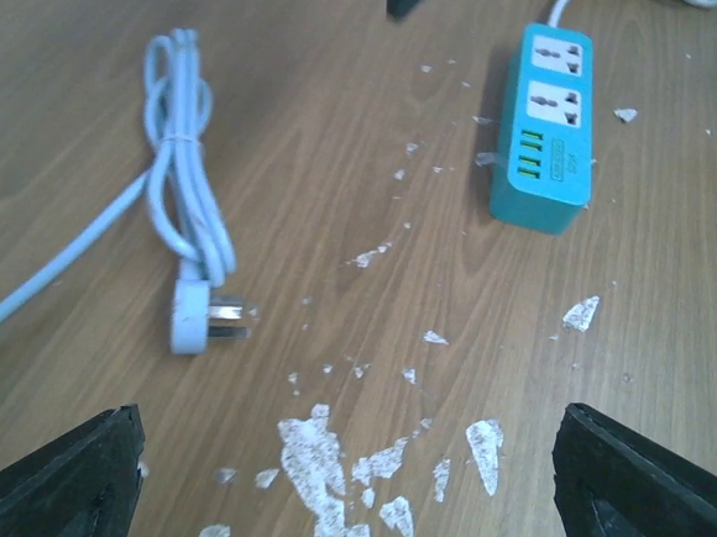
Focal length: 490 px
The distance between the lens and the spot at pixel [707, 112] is 37 centimeters.
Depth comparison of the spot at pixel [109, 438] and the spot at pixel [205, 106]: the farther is the spot at pixel [205, 106].
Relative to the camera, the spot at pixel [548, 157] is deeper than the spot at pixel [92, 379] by 6 centimeters.
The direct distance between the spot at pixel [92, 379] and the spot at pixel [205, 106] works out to 17 centimeters.
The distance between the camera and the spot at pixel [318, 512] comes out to 22 centimeters.
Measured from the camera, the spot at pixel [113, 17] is 36 centimeters away.
